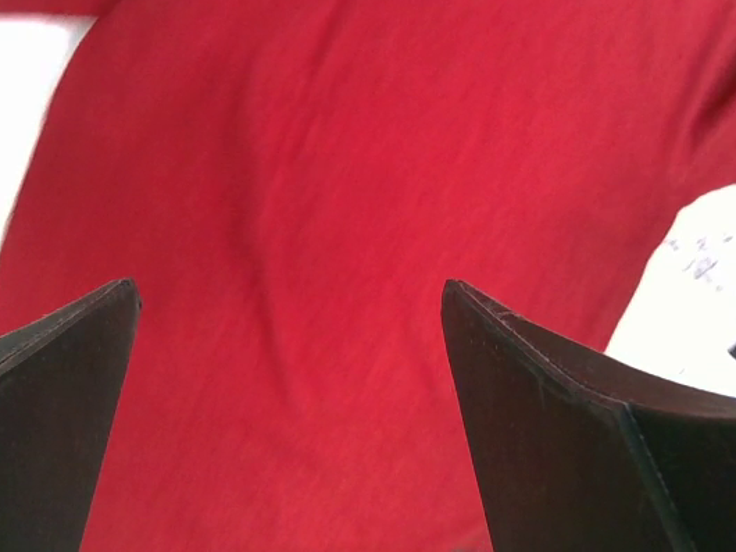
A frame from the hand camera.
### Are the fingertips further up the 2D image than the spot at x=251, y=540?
yes

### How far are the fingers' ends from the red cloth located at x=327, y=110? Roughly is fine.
172 millimeters

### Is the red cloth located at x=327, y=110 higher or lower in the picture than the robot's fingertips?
higher

